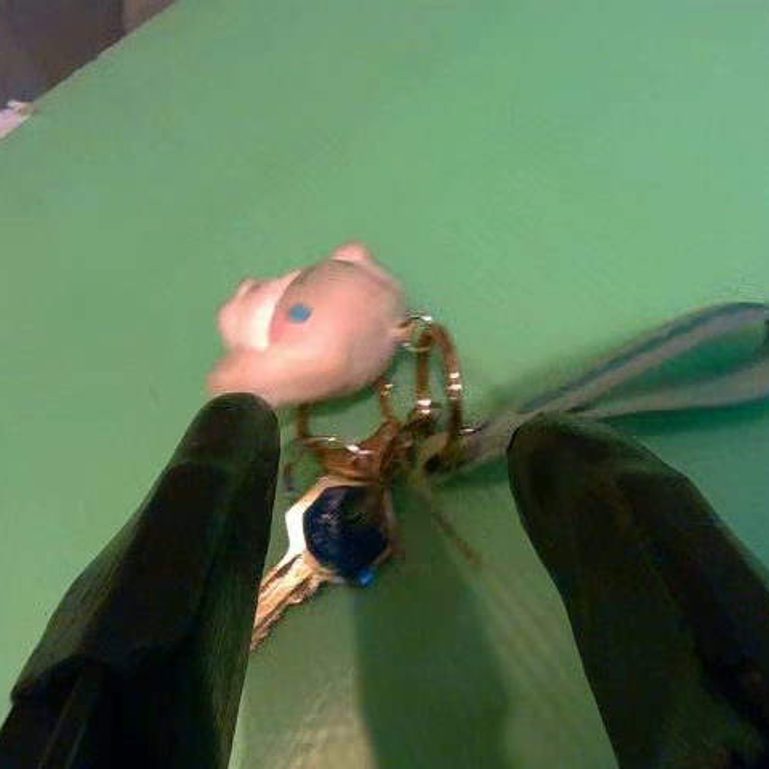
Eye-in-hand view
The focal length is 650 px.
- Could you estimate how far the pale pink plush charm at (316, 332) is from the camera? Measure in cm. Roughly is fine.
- 12 centimetres.
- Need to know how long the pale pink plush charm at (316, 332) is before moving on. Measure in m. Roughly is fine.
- 0.04 metres.
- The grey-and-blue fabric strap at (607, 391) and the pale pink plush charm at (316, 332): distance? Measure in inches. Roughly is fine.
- 2 inches.
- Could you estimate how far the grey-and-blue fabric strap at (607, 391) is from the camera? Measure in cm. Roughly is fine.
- 11 centimetres.
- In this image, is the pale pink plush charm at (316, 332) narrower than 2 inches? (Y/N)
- Y.
